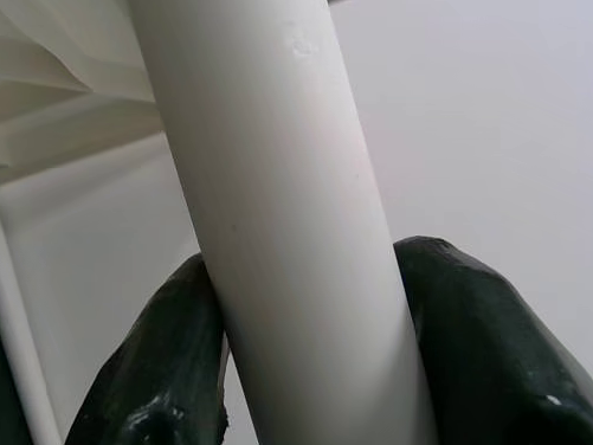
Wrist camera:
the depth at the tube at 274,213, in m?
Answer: around 0.072 m
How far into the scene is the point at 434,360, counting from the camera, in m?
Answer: around 0.072 m
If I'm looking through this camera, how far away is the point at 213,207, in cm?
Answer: around 7.6 cm
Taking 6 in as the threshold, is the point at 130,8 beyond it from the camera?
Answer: no
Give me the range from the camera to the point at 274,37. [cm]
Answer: around 7.1 cm
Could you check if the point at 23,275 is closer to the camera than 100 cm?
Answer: yes
